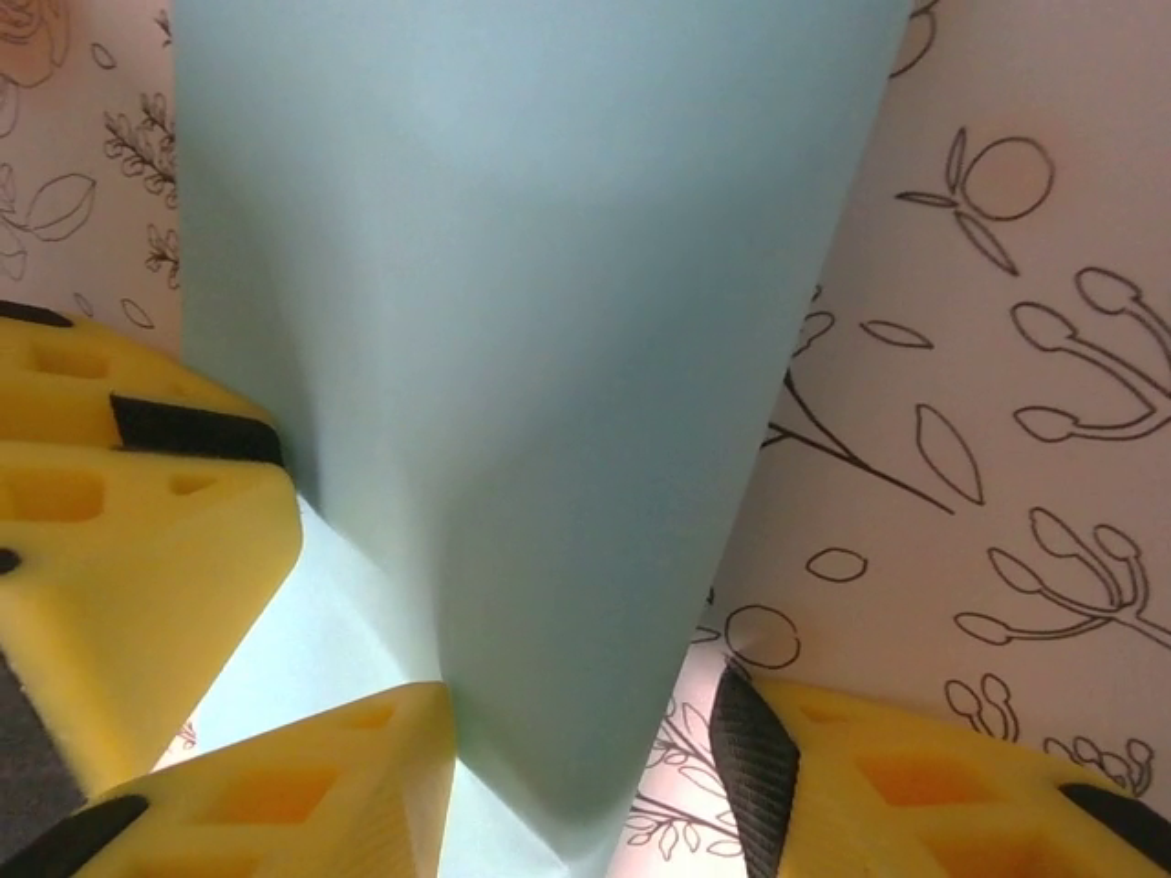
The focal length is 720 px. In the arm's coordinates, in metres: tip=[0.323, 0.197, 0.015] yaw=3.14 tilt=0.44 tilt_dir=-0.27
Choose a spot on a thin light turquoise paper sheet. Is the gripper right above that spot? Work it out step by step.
Thin light turquoise paper sheet: pixel (505, 242)
Going straight down, the gripper lands at: (610, 694)
Gap right in the picture ~ -0.012 m
Gap up in the picture ~ 0.059 m
Picture right, in the arm's axes = (cos(yaw), sin(yaw)) = (cos(3.14), sin(3.14)) = (-1.000, 0.002)
Picture up, in the arm's axes = (-sin(yaw), cos(yaw)) = (-0.002, -1.000)
Move = gap right * picture right + gap up * picture up = -0.012 * (-1.000, 0.002) + 0.059 * (-0.002, -1.000) = (0.012, -0.059) m
Target = tip + move = (0.323, 0.197) + (0.012, -0.059) = (0.335, 0.138) m
Length of the move = sqrt(0.012**2 + (-0.059)**2) = 0.060 m
Lined up (within 0.02 m)? 0.060 >= 0.02, so no
